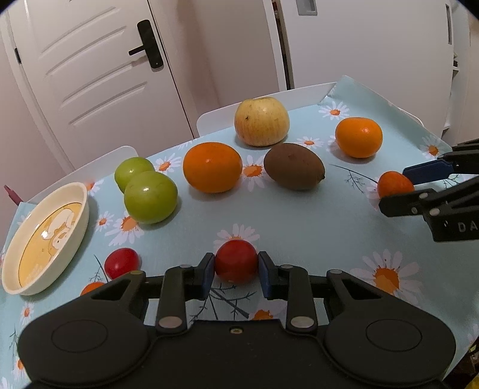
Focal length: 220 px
[request] Quick one: depth of the small red tomato at pixel (236, 265), in inches?
[reply] 5.5 in
[request] 5.3 in: is the yellow apple at pixel (262, 121) wider than that? Answer yes or no.
[reply] no
[request] So how far away from us is the kiwi at pixel (293, 171) in this picture, in inches?
[reply] 7.8 in
